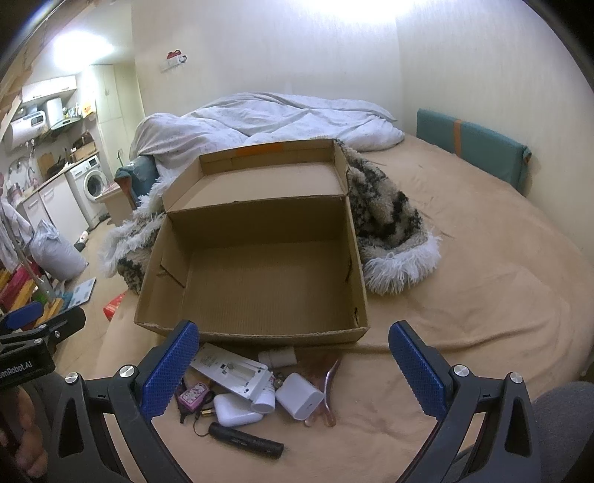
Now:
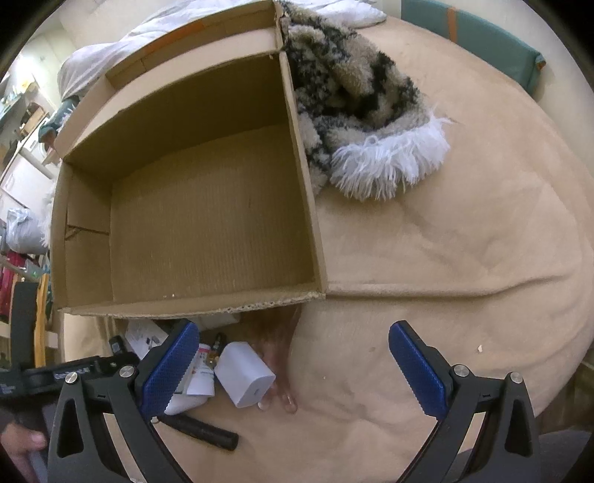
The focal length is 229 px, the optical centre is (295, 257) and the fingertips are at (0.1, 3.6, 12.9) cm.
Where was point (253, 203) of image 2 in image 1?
[312, 291]
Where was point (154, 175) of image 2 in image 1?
[235, 256]
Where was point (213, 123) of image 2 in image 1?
[290, 232]
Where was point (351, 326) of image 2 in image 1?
[374, 368]
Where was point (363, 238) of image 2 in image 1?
[381, 319]
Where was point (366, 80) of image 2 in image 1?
[389, 212]
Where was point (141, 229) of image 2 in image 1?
[218, 291]
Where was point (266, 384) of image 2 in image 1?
[317, 399]
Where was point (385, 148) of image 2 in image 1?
[398, 260]
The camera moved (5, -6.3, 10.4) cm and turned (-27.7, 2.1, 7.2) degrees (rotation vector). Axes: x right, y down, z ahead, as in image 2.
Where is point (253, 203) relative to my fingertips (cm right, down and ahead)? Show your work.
Match in image 1: (312, 291)
Lens distortion: small
With the camera's turn undone = (312, 291) rotated by (27.7, -2.1, -7.2) degrees = (301, 175)
Parallax in x = 301 - 253 = 48 px
Pixels from centre = 301 - 295 = 6 px
Depth = (focal length * move right - pixels from centre * move ahead) / parallax = (229 * 5 - 6 * 10.4) / 48 = (1145 - 62.4) / 48 = 1082.6 / 48 = 22.6 cm
Right of the camera ~ -4.2 cm
Down from the camera ~ -5.5 cm
From the fingertips = (right, down, depth) - fingertips = (-4.2, -5.5, 22.6) - (0.1, 3.6, 12.9) = (-4.3, -9.1, 9.7) cm
Between the fingers? no
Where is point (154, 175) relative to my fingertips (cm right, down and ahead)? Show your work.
Match in image 1: (235, 256)
Lens distortion: too large to triangulate
Depth by eye ~ 23.4 cm
Right of the camera ~ -17.6 cm
Down from the camera ~ -10.2 cm
From the fingertips = (right, down, depth) - fingertips = (-17.6, -10.2, 23.4) - (0.1, 3.6, 12.9) = (-17.7, -13.8, 10.5) cm
Between the fingers? no
